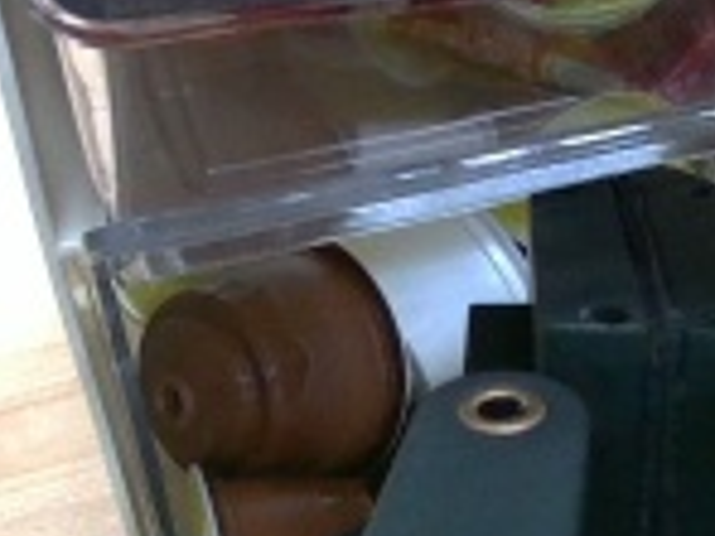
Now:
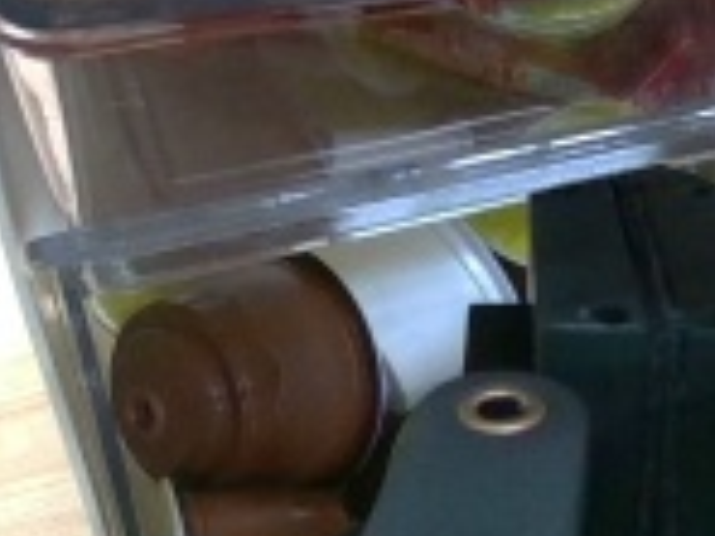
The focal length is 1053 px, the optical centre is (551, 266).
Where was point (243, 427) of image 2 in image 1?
[271, 415]
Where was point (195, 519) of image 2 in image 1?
[225, 506]
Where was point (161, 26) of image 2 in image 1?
[215, 17]
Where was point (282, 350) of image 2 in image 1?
[309, 339]
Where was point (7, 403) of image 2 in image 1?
[35, 390]
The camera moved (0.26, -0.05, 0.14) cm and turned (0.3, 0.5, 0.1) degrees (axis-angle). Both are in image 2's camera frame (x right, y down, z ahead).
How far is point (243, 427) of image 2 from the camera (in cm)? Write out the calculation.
Same point in image 1: (271, 415)
Lens distortion: small
With the camera's turn undone = (271, 415) rotated by (-0.3, -0.5, -0.1) degrees = (261, 421)
Shift in x = 261 - 243 = 18 px
Pixels from centre = 261 - 551 = -290 px
Depth = (focal length * move right - pixels from centre * move ahead) / shift = (1053 * 0.26 - (-290) * 0.14) / 18 = (273.78 - (-40.6)) / 18 = 314.38 / 18 = 17.5 cm
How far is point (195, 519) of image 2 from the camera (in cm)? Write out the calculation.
Same point in image 1: (225, 506)
Lens distortion: small
With the camera's turn undone = (225, 506) rotated by (-0.3, -0.5, -0.1) degrees = (215, 513)
Shift in x = 215 - 195 = 20 px
Pixels from centre = 215 - 551 = -336 px
Depth = (focal length * move right - pixels from centre * move ahead) / shift = (1053 * 0.26 - (-336) * 0.14) / 20 = (273.78 - (-47.04)) / 20 = 320.82 / 20 = 16.0 cm
